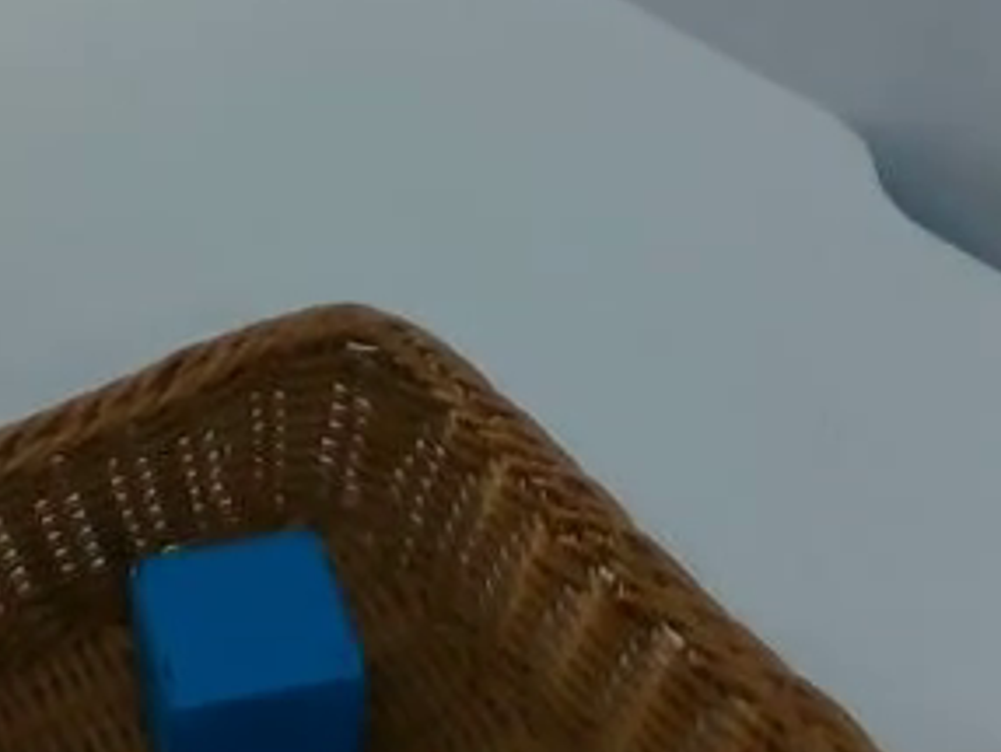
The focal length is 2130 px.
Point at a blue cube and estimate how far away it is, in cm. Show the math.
Position in the image: (253, 680)
Edge pixels: (146, 699), (359, 656)
Size in pixels = √((359 - 146)² + (699 - 656)²) = 217 px
Actual size ≈ 5.2 cm
Depth = focal length × actual size / size in pixels = 2130 × 5.2 / 217 = 51.0 cm
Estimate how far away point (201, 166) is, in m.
0.736
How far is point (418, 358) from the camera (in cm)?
58.2
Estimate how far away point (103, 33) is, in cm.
78.6
